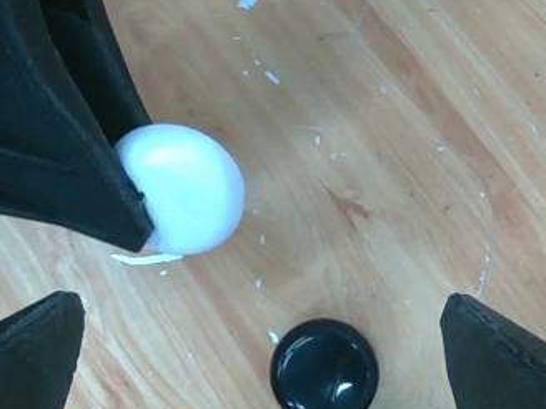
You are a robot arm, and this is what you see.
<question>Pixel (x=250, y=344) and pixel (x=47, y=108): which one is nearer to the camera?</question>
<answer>pixel (x=47, y=108)</answer>
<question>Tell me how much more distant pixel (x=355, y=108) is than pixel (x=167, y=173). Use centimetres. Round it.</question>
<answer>11 cm</answer>
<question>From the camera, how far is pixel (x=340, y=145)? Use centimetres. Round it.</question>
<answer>31 cm</answer>
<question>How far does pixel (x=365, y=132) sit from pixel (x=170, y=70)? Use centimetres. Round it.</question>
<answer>10 cm</answer>
